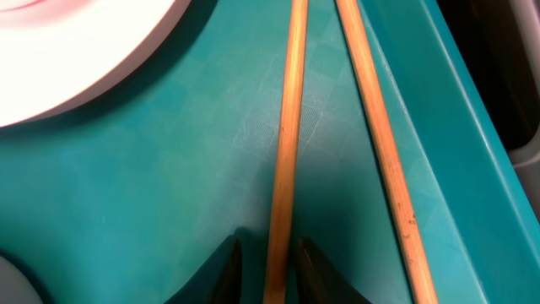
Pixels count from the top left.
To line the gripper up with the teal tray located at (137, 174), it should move 5 cm to the left and 2 cm up.
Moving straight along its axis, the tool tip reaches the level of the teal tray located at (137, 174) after 2 cm.
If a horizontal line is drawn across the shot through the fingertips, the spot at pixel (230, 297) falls below it.
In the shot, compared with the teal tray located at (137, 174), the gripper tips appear lower.
